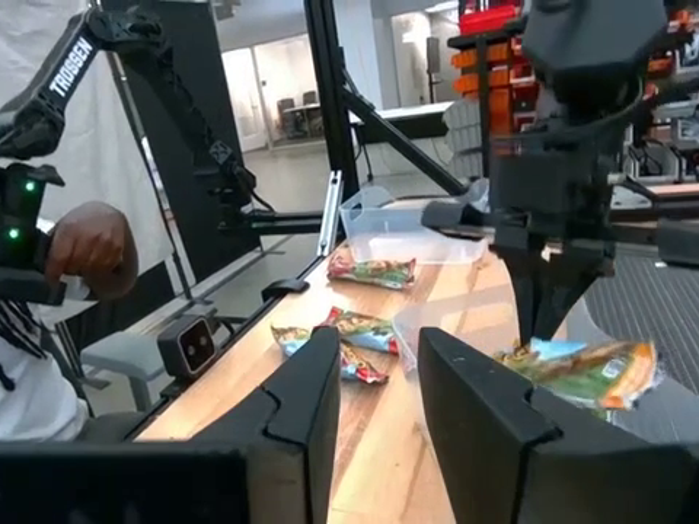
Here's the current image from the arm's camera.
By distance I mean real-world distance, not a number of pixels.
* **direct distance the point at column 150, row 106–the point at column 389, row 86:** 2.35 metres
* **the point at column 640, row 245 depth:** 0.27 metres
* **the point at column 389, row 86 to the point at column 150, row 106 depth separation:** 1.64 metres
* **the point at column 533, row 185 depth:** 0.27 metres
